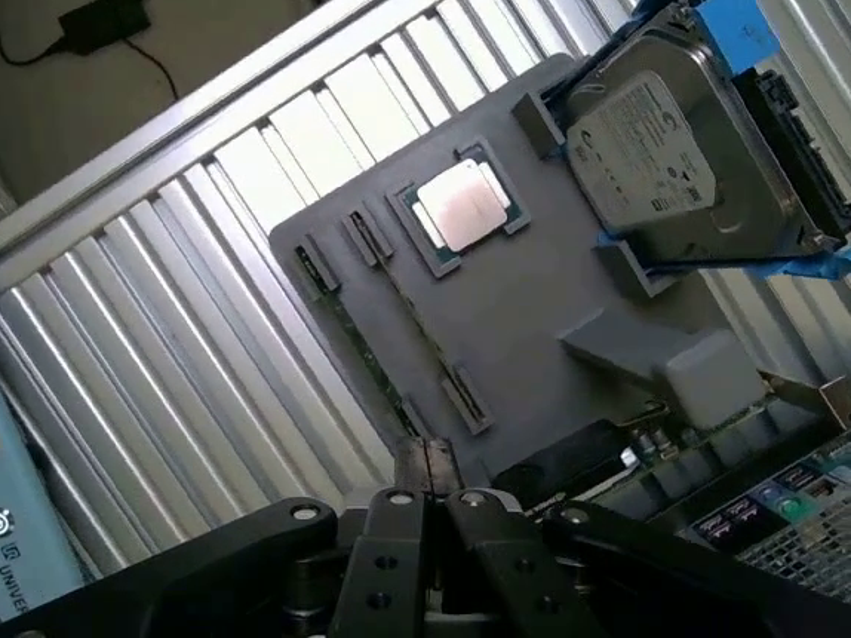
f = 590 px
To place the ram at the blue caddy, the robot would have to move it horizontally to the right in the image.
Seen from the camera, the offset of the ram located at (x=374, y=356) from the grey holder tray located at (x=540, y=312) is 3.8 inches to the left, 1.0 inches down and 0.0 inches back.
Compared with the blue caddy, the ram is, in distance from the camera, farther.
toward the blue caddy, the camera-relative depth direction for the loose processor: closer
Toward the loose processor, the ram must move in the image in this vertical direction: up.
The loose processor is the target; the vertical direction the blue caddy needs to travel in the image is down.
